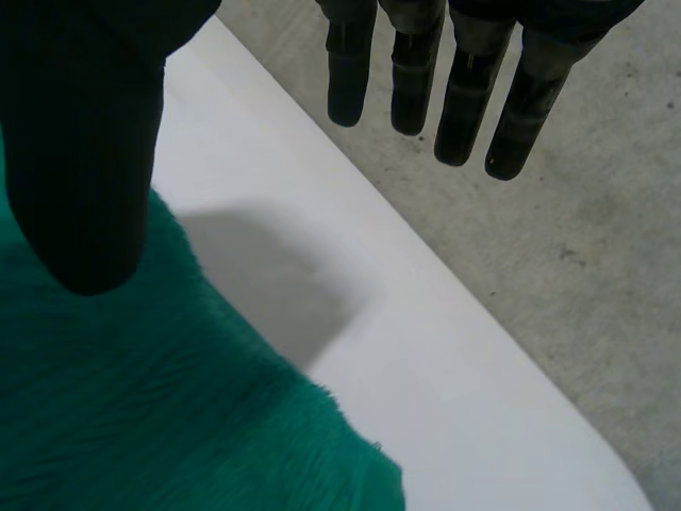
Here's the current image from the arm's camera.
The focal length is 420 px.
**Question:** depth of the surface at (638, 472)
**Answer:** 0.470 m

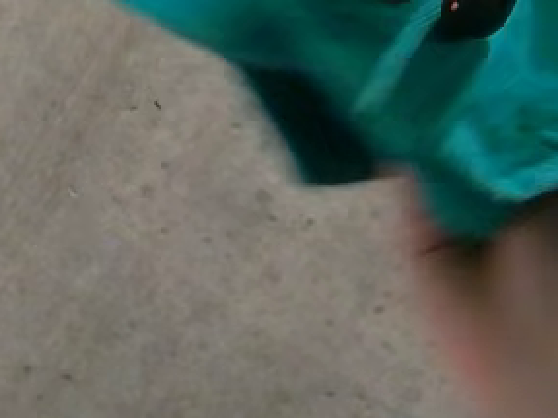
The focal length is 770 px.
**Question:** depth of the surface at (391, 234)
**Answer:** 0.691 m

